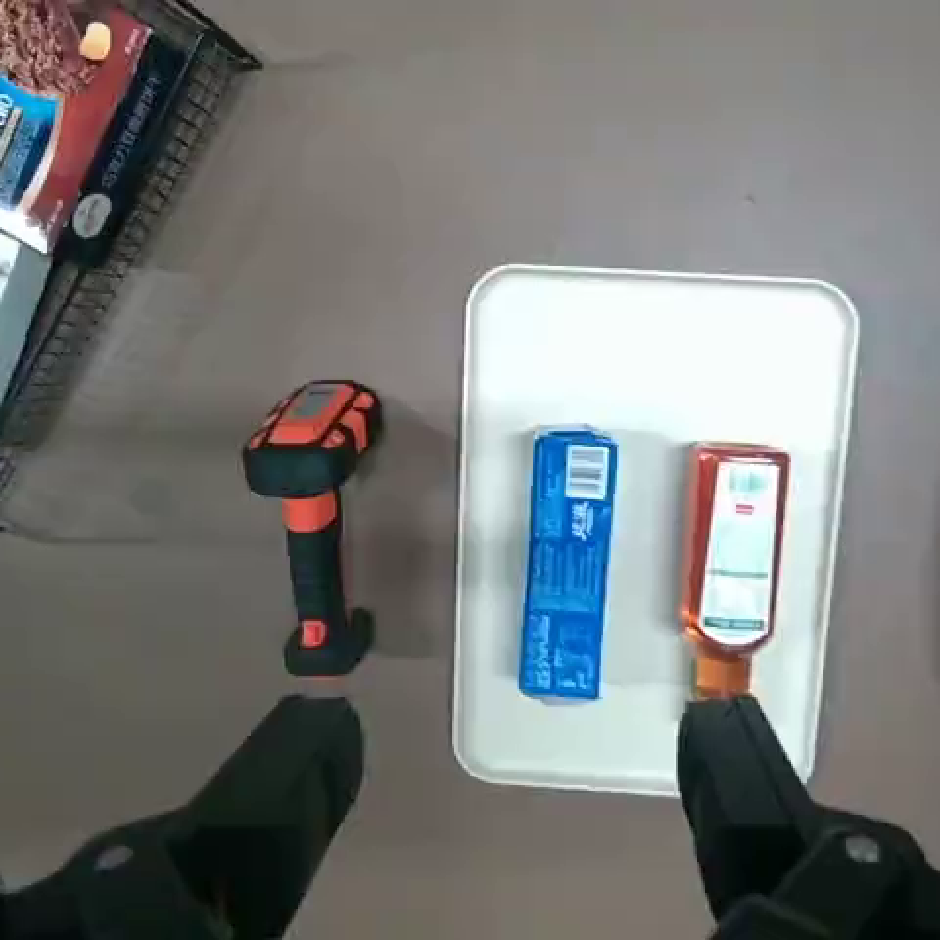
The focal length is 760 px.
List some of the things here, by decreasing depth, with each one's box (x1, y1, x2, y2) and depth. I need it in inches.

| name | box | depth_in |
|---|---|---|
| white tray | [452, 266, 858, 795] | 20.6 |
| blue box | [519, 427, 617, 699] | 18.9 |
| orange black power drill | [243, 380, 384, 676] | 17.3 |

